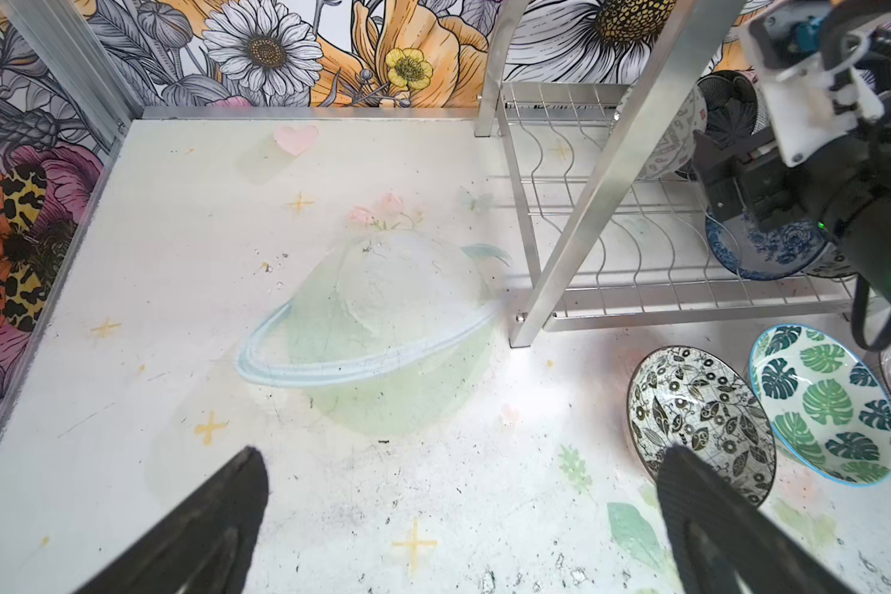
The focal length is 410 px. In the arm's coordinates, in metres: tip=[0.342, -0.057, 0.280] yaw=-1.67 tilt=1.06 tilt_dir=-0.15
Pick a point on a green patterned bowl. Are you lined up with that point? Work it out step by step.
Green patterned bowl: at (823, 395)
Spot straight below the gripper: (431, 519)
Gap right in the picture ≈ 0.363 m
Gap up in the picture ≈ 0.089 m
Picture right, in the arm's axes = (cos(yaw), sin(yaw)) = (cos(-1.67), sin(-1.67)) = (-0.099, -0.995)
Picture up, in the arm's axes = (-sin(yaw), cos(yaw)) = (0.995, -0.099)
Move = gap right · picture right + gap up · picture up = 0.363 · (-0.099, -0.995) + 0.089 · (0.995, -0.099) = (0.053, -0.370) m
Goal = tip + move = (0.342, -0.057) + (0.053, -0.370) = (0.395, -0.427) m
Distance to move = √(0.053² + (-0.370)²) = 0.374 m
Lined up (within 0.02 m)? 0.374 ≥ 0.02, so no
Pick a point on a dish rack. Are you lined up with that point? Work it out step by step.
Dish rack: at (622, 264)
Spot straight below the gripper: (431, 519)
Gap right in the picture ≈ 0.204 m
Gap up in the picture ≈ 0.223 m
Picture right, in the arm's axes = (cos(yaw), sin(yaw)) = (cos(-1.67), sin(-1.67)) = (-0.099, -0.995)
Picture up, in the arm's axes = (-sin(yaw), cos(yaw)) = (0.995, -0.099)
Move = gap right · picture right + gap up · picture up = 0.204 · (-0.099, -0.995) + 0.223 · (0.995, -0.099) = (0.202, -0.225) m
Goal = tip + move = (0.342, -0.057) + (0.202, -0.225) = (0.544, -0.282) m
Distance to move = √(0.202² + (-0.225)²) = 0.302 m
Lined up (within 0.02 m)? 0.302 ≥ 0.02, so no
